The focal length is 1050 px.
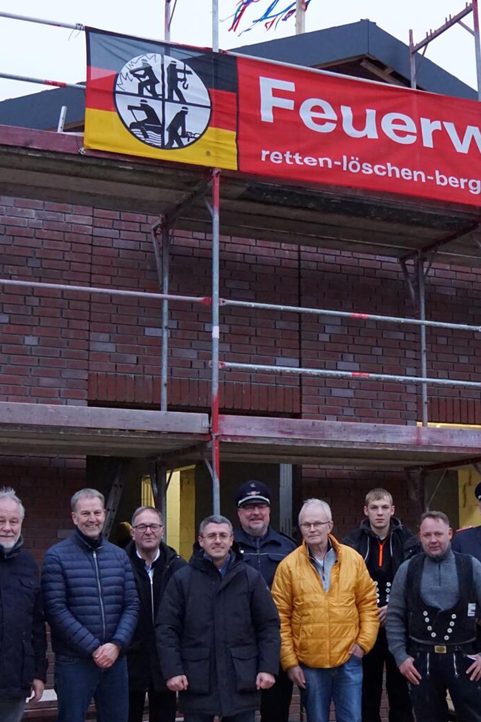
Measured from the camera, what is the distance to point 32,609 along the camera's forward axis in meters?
5.13

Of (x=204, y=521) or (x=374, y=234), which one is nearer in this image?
(x=204, y=521)

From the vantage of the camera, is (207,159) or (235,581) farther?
(207,159)

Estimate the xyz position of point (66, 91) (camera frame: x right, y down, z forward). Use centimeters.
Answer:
(-151, -233, 909)

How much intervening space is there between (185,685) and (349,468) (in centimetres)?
420

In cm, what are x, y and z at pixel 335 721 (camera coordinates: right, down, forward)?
(77, 293, 843)

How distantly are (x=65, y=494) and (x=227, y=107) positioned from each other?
3.22 metres

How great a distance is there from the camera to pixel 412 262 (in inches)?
383

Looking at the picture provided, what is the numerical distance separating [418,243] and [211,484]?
9.62 feet

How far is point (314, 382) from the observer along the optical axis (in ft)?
30.1

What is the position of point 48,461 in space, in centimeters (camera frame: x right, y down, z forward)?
(-151, 79, 819)

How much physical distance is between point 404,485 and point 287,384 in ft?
4.78

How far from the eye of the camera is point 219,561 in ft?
18.2

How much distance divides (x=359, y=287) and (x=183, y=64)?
9.16 ft

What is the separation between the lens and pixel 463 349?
9799 mm

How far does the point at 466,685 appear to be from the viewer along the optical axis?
19.1 feet

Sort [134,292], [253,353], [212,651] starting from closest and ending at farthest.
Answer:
[212,651] → [134,292] → [253,353]

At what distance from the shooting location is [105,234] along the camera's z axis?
8692mm

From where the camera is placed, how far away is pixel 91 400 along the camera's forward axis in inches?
331

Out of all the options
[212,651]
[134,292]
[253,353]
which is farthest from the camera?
[253,353]

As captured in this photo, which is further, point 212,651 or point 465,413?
point 465,413

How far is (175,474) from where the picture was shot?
11.9 m

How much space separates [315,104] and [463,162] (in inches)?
53.4
